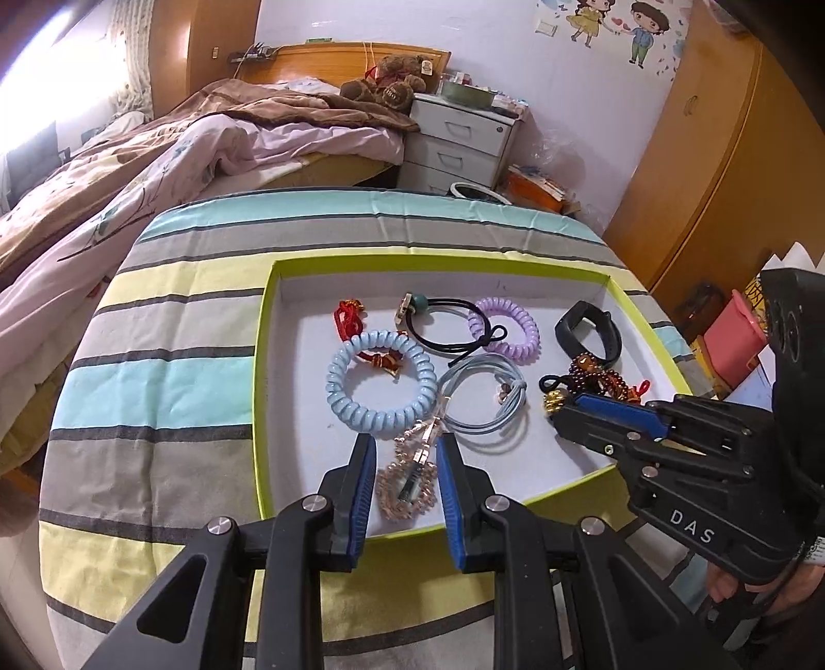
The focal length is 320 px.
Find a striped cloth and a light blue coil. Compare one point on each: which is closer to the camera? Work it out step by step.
Striped cloth: at (150, 454), depth ≈ 11.1 cm
Light blue coil: at (359, 417), depth ≈ 14.4 cm
Comparison: 11.1 < 14.4
Closer to the camera: striped cloth
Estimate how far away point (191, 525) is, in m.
0.099
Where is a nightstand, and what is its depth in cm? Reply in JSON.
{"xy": [459, 143], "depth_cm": 98.5}
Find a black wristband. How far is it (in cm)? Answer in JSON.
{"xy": [582, 310], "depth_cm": 22.1}
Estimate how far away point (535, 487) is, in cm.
14.4
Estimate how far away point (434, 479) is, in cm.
13.7
